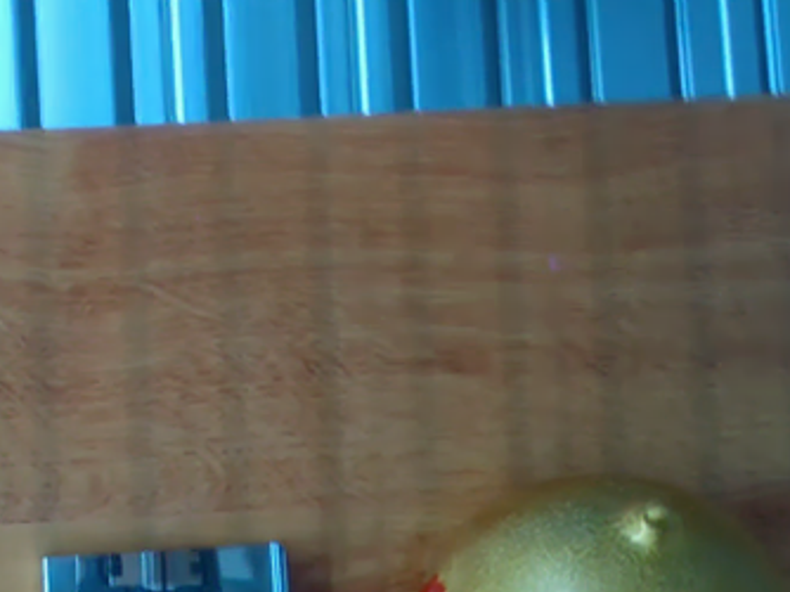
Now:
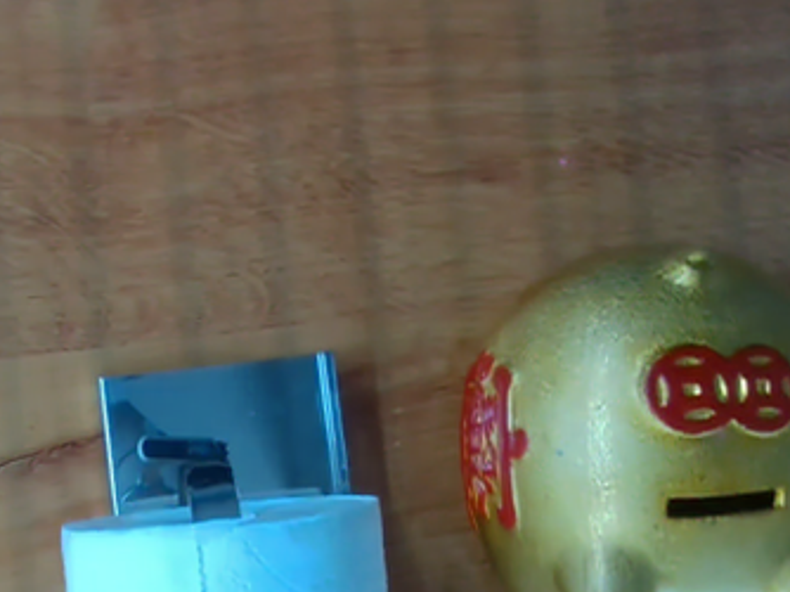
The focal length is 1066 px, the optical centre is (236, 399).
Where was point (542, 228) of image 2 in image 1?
[510, 423]
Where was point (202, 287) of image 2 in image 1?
[156, 465]
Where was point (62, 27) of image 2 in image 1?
[30, 190]
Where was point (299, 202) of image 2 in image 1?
[261, 382]
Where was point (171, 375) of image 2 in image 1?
[118, 556]
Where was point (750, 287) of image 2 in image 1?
[710, 549]
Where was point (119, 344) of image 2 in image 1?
[67, 519]
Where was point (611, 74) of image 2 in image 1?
[589, 269]
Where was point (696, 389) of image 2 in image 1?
out of view
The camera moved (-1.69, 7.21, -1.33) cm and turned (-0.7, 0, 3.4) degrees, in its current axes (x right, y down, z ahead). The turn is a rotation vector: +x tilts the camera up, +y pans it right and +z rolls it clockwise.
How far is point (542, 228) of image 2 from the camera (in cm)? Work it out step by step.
Match in image 1: (510, 423)
Lens distortion: small
Without the rotation = (510, 423) rotated by (0.7, 0, -3.4) degrees = (511, 394)
Shift in y = 394 - 228 = 166 px
Pixels from centre = 394 - 399 = -5 px
Depth = (focal length * move down - pixels from centre * move ahead) / shift = (1066 * 7.21 - (-5) * (-1.33)) / 166 = (7685.86 - 6.65) / 166 = 7679.21 / 166 = 46.3 cm
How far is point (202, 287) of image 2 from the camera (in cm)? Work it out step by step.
Match in image 1: (156, 465)
Lens distortion: small
Without the rotation = (156, 465) rotated by (0.7, 0, -3.4) degrees = (160, 457)
Shift in y = 457 - 287 = 170 px
Pixels from centre = 457 - 399 = 58 px
Depth = (focal length * move down - pixels from centre * move ahead) / shift = (1066 * 7.21 - 58 * (-1.33)) / 170 = (7685.86 - (-77.14)) / 170 = 7763 / 170 = 45.7 cm
